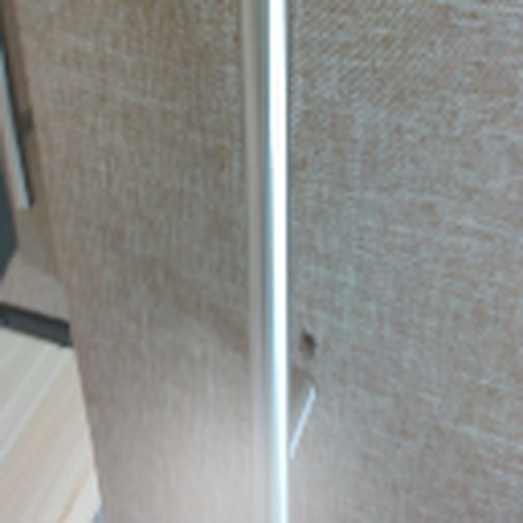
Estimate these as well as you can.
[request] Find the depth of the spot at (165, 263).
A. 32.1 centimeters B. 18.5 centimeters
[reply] B. 18.5 centimeters
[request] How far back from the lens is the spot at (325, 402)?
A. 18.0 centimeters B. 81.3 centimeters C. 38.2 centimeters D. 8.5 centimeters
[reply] A. 18.0 centimeters
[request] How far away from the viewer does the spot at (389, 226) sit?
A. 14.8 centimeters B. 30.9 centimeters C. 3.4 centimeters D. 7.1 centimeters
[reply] A. 14.8 centimeters
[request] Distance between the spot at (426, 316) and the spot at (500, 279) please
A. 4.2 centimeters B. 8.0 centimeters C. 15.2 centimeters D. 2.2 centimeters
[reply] D. 2.2 centimeters
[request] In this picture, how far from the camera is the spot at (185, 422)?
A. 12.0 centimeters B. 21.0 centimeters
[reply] B. 21.0 centimeters
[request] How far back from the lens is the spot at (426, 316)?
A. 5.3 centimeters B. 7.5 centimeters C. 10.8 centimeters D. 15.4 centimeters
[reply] D. 15.4 centimeters
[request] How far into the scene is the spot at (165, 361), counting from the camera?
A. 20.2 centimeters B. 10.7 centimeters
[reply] A. 20.2 centimeters
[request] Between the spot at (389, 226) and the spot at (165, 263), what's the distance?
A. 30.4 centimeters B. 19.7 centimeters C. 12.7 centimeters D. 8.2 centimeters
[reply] D. 8.2 centimeters
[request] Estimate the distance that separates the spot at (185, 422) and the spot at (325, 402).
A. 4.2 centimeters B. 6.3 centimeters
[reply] B. 6.3 centimeters
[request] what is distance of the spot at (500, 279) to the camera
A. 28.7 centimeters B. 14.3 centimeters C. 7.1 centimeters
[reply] B. 14.3 centimeters
